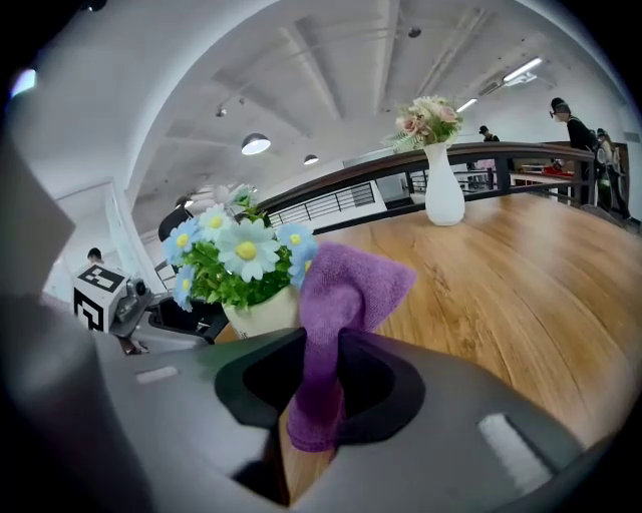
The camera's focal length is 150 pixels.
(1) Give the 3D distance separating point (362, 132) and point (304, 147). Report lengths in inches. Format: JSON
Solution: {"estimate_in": 88.7}
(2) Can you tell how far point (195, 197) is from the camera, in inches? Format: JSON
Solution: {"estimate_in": 138.8}
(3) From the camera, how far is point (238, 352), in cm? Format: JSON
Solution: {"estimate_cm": 6.1}
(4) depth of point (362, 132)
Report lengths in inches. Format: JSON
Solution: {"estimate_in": 180.2}
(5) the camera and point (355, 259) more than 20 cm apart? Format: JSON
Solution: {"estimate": false}
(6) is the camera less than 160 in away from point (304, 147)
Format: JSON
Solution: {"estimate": false}
